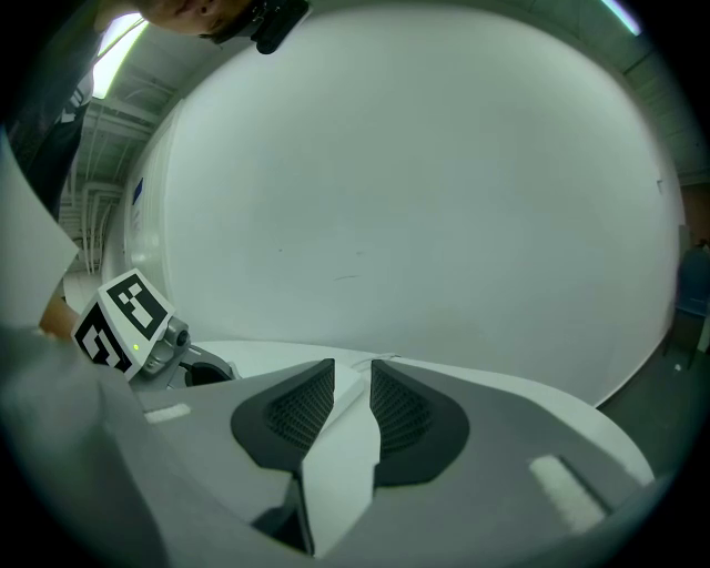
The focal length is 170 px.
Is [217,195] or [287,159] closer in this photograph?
[287,159]

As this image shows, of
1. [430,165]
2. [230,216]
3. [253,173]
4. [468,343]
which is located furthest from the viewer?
[230,216]

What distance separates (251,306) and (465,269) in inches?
22.01

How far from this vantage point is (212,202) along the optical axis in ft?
1.372

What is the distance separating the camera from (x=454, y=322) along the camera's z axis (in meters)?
0.335

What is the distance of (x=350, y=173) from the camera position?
1.094ft

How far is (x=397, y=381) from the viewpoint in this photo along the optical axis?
7.8 centimetres

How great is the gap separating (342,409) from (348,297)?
0.746 ft

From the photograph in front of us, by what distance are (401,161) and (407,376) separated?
1.284 ft

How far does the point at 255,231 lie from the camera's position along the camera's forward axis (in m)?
0.400

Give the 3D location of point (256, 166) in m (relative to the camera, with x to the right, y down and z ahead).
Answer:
(-0.271, -0.317, 0.371)

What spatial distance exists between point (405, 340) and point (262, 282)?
0.393m

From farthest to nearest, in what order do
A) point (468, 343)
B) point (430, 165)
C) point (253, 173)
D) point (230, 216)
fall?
point (230, 216), point (253, 173), point (468, 343), point (430, 165)

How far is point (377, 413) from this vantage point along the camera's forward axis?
0.094 m

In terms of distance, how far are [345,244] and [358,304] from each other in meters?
0.137

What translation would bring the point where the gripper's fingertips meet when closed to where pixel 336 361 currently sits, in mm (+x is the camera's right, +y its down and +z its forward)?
(-30, 112, 219)

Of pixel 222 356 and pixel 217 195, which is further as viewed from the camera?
pixel 217 195

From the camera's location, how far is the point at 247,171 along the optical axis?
0.378 metres

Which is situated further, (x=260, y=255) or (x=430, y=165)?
(x=260, y=255)

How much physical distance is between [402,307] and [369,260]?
126mm

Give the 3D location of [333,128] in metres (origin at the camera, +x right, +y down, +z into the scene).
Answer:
(-0.052, -0.372, 0.320)

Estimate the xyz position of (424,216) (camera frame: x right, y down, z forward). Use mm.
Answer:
(144, -133, 319)

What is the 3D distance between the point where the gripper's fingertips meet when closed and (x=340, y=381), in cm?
15.0

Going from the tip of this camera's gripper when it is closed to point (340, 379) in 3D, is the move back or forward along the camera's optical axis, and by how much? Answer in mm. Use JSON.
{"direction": "forward", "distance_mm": 118}

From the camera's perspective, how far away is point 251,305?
0.440 m

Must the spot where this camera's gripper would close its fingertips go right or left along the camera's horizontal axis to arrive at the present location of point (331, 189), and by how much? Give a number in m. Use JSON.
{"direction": "left", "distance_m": 0.046}

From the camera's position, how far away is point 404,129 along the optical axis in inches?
11.52
